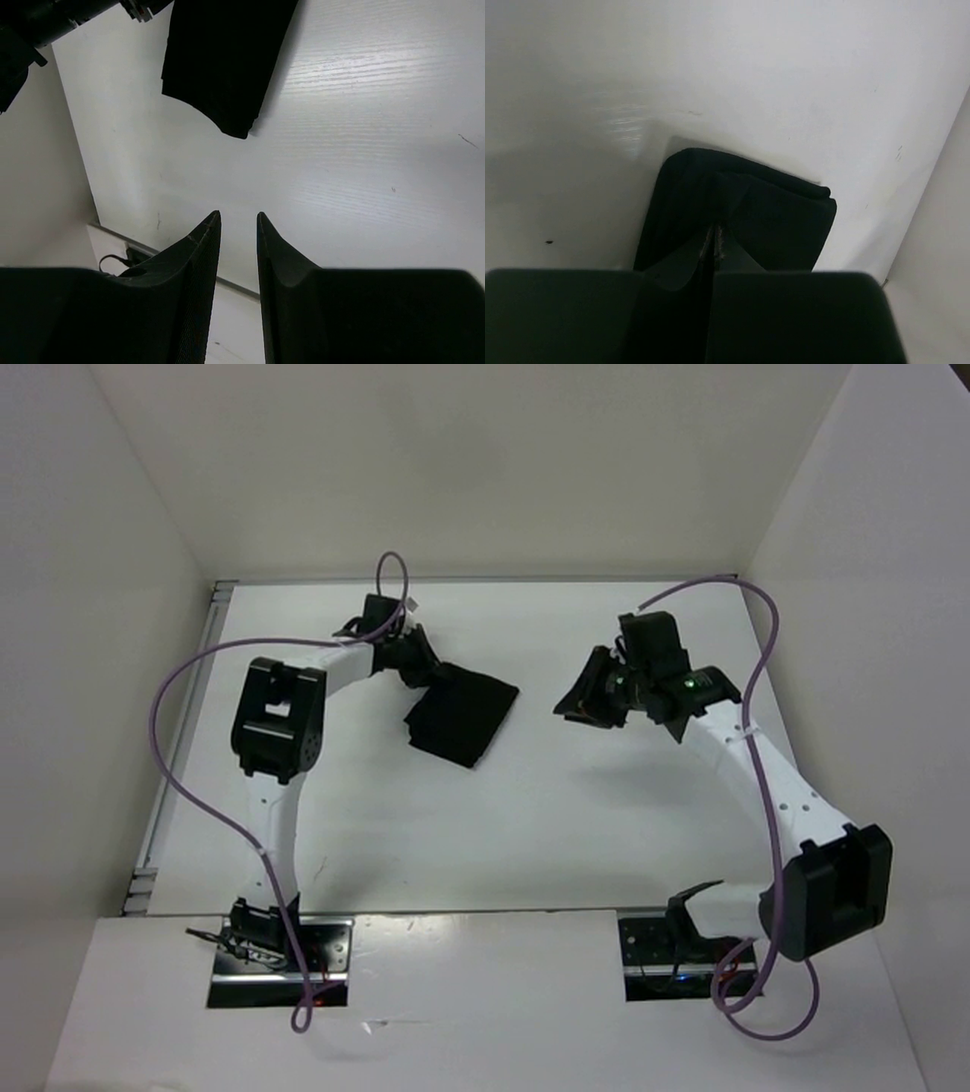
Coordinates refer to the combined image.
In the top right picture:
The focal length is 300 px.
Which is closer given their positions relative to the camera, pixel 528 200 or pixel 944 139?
pixel 528 200

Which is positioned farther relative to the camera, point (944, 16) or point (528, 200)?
point (944, 16)

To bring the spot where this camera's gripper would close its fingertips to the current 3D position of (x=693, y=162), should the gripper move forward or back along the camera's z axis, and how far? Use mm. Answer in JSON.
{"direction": "back", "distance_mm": 20}

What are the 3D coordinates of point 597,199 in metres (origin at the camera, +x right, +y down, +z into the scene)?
(-0.048, 0.005, 0.110)

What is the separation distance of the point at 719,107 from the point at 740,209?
0.058m

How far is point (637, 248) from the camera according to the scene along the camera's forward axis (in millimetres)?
131

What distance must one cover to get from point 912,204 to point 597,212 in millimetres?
644

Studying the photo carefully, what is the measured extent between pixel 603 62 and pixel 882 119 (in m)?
0.274

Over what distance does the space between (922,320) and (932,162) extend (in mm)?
423

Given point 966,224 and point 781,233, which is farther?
point 966,224

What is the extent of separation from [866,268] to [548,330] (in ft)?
1.865

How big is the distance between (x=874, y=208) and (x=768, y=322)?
41.3cm

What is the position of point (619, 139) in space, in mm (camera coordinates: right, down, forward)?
(-39, -17, 107)

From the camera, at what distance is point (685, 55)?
11.3 cm

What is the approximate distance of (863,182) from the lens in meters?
0.323

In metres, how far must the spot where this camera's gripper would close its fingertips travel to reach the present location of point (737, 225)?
0.022

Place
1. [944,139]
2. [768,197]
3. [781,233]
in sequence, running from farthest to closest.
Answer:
[944,139] > [781,233] > [768,197]

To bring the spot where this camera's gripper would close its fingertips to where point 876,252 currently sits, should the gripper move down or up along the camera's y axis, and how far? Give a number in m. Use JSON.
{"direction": "down", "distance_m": 0.104}

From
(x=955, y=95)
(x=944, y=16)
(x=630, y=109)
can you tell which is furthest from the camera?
(x=955, y=95)

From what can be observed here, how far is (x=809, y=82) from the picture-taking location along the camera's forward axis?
17.8 centimetres

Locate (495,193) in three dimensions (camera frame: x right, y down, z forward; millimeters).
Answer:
(-68, 3, 87)

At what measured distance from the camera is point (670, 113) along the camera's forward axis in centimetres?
11.8

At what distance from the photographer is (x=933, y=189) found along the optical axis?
0.635 metres

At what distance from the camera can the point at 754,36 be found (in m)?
0.134

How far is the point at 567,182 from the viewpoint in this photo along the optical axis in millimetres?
100

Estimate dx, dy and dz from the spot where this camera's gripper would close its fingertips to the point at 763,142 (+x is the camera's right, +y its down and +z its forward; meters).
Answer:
(0.026, -0.041, 0.019)

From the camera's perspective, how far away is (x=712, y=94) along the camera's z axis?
0.130 m
